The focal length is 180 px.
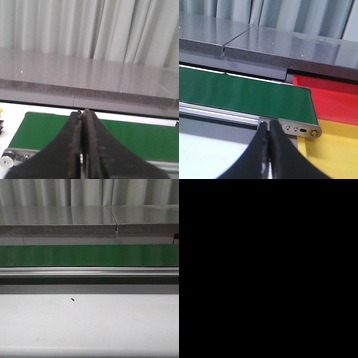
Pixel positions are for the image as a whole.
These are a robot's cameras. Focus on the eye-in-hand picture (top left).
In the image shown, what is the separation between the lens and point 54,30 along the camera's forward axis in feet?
3.612

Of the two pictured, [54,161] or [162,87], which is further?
[162,87]

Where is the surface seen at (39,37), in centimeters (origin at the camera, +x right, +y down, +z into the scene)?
(-31.3, -32.4, 113.5)

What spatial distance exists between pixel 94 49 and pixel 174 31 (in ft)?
1.707

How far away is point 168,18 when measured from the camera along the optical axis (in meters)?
1.152

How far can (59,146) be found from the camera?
72 mm

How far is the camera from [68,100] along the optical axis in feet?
2.279

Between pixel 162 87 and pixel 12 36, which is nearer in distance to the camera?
pixel 162 87

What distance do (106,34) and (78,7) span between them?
23.1 centimetres

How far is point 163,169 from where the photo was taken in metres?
0.405

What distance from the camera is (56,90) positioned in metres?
0.672

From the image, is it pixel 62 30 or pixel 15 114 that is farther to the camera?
pixel 62 30

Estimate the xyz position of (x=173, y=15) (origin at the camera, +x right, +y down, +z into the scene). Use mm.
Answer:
(518, -453, 1143)

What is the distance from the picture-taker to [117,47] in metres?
1.162

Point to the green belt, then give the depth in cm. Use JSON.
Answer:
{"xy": [141, 138], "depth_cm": 46.6}

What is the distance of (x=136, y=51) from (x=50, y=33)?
1.817 feet

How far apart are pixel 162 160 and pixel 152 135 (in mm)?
91

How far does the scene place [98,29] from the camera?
1119mm
